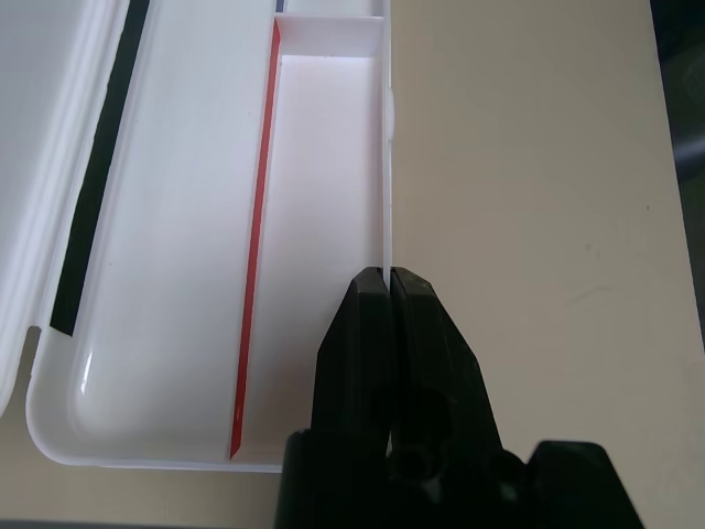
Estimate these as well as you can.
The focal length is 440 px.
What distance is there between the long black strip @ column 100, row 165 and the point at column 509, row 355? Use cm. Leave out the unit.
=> 14
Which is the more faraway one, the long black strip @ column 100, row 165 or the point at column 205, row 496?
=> long black strip @ column 100, row 165
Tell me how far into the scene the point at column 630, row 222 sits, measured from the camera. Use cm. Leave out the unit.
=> 14
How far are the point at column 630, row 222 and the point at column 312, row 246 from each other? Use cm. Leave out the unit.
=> 10
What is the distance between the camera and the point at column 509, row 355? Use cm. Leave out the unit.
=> 13
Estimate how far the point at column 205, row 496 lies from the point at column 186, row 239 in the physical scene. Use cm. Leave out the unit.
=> 7
